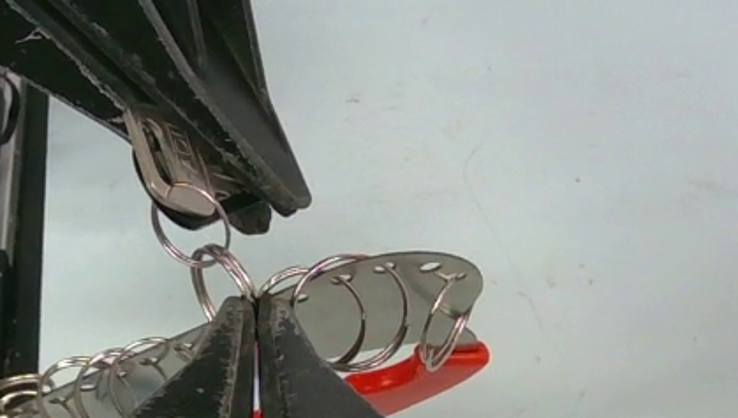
From the lens, point (668, 108) is about 0.654 metres away.
As the crow flies, point (150, 53) to point (414, 242) is 0.390 metres.
The camera's distance to point (414, 242) comes out to 0.521 metres.
Depth-wise, point (730, 281) exceeds point (150, 53) by 0.400 metres.
Point (7, 261) appears at a camera distance of 0.457 metres.
The distance from the camera to point (51, 182) is 0.507 metres.
The picture puts point (370, 217) at a depth of 0.529 metres.
